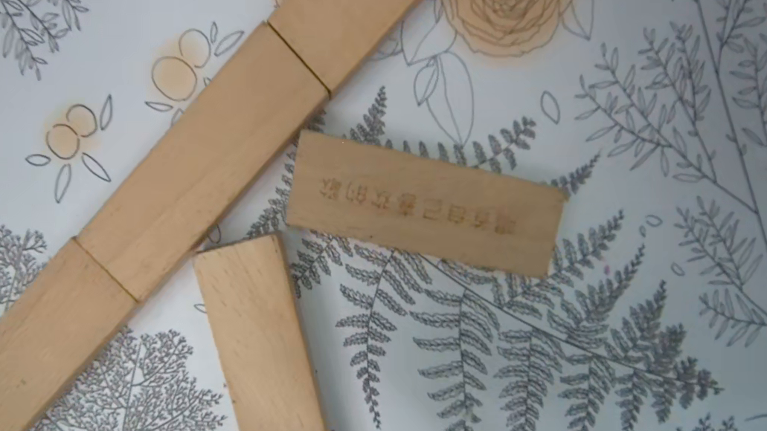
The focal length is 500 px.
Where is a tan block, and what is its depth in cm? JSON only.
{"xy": [245, 283], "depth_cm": 14.0}
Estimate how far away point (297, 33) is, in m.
0.13
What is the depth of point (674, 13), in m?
0.15
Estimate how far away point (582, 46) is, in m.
0.15
